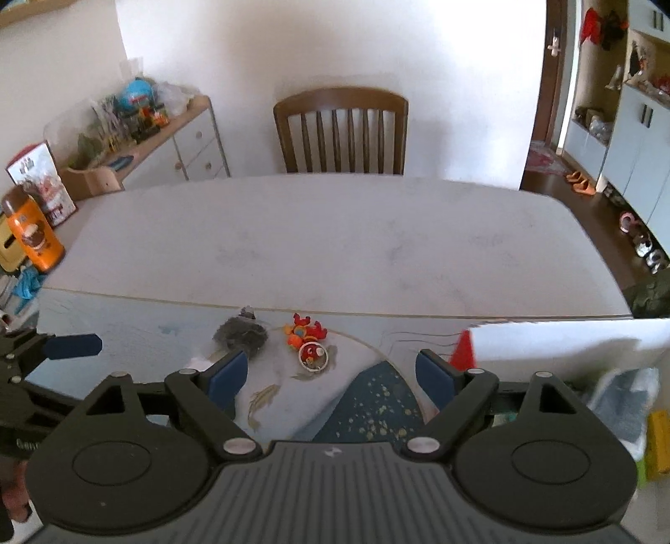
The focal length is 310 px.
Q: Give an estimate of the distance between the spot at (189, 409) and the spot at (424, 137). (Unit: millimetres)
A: 1235
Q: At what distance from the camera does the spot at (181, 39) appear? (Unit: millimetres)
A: 832
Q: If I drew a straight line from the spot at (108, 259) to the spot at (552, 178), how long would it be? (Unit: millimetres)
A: 2680
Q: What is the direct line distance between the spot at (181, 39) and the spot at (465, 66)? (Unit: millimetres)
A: 1060
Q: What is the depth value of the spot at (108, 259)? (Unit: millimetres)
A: 447
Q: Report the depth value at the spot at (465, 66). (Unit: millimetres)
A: 849
